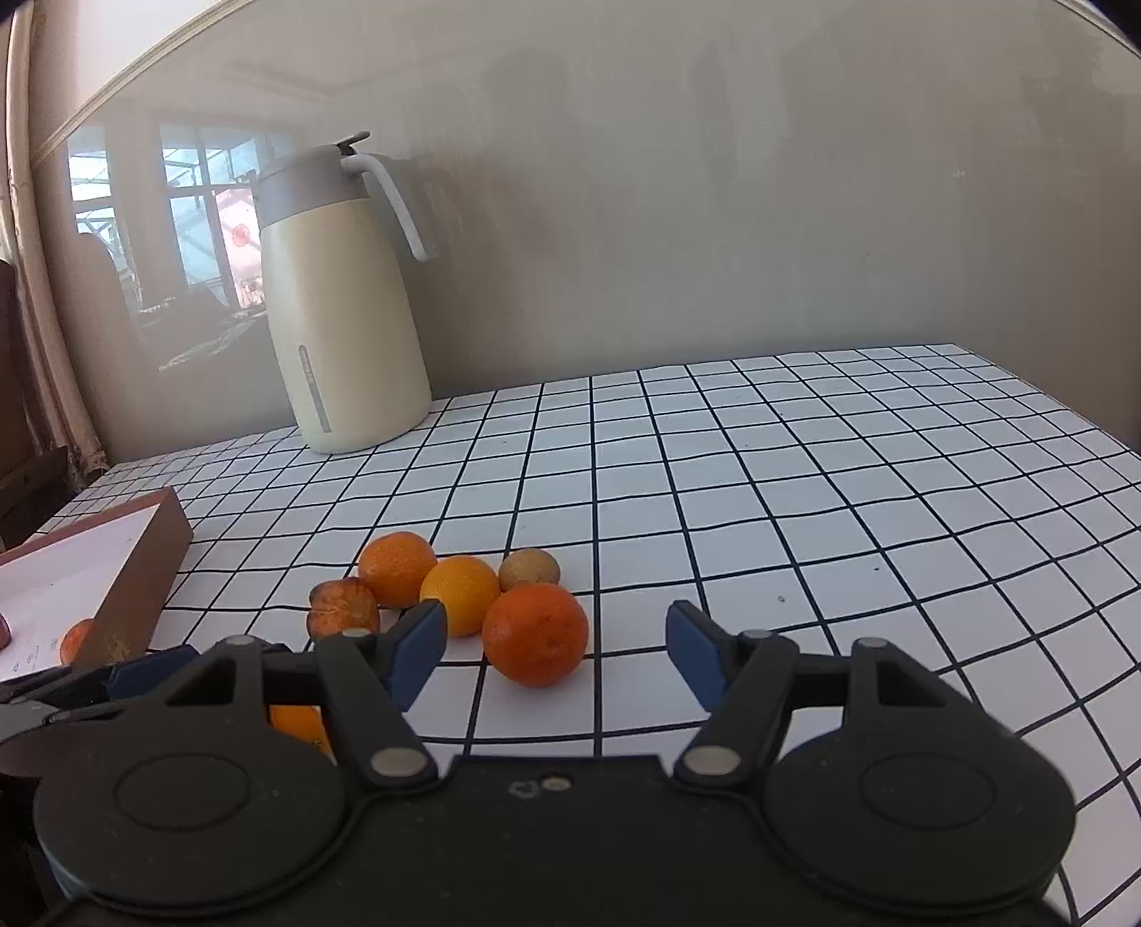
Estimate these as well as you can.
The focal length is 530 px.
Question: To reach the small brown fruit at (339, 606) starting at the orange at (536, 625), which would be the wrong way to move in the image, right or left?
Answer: Right

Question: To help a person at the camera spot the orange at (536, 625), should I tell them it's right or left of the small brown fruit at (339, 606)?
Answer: Right

